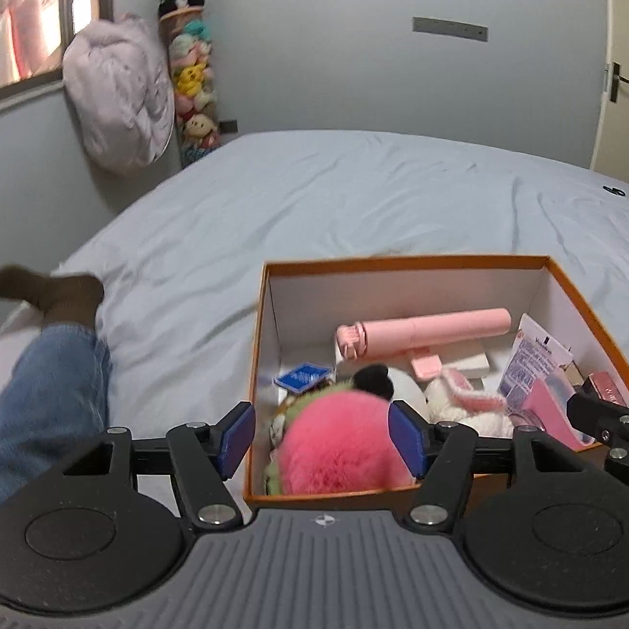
In camera directions, the pink selfie stick at x=374, y=339 must be moved to the brown sock at x=70, y=298 by 18.3 inches to the left, 2.2 inches up and 6.1 inches forward.
the orange box at x=304, y=300 is the destination; in depth from the camera, the pink fluffy toy goes farther
For the orange box at x=304, y=300 versus the pink fluffy toy in the camera frame, the vertical direction is up.
With the pink fluffy toy as reference, camera depth of the blue card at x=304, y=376: farther.
